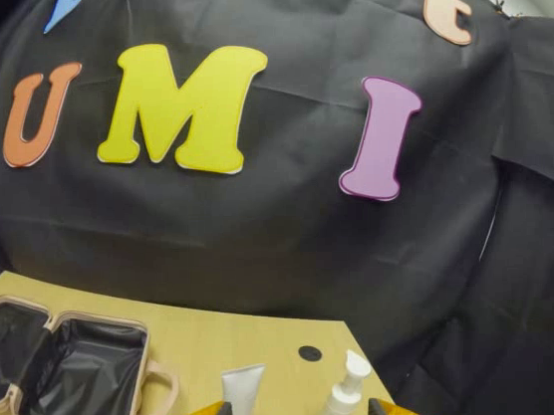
Prompt: Which lies at the greater depth: the spot at pixel (540,311) or the tube at (241,398)? Tell me briefly.
Response: The spot at pixel (540,311) is deeper.

Prompt: From this vantage point, how far off is the spot at pixel (112,199)? Tell me briefly.
Response: Its depth is about 683 millimetres.

Prompt: Need depth of the spot at pixel (153,132) from the camera. Tell me briefly.
Response: Estimated at 668 millimetres.

Prompt: How much greater is the camera distance to the spot at pixel (306,323) than to the spot at pixel (94,108)? Tell me briefly.
Response: Just about 120 millimetres.

Prompt: Need depth of the spot at pixel (551,358) from the camera. Tell me briefly.
Response: Depth: 548 millimetres.

Prompt: Let me check the distance from the tube at (241,398) to the spot at pixel (112,199). Tell me briefly.
Response: I get 563 millimetres.

Prompt: what depth is the spot at pixel (298,357) at
Tell me briefly.
Response: Maybe 630 millimetres.

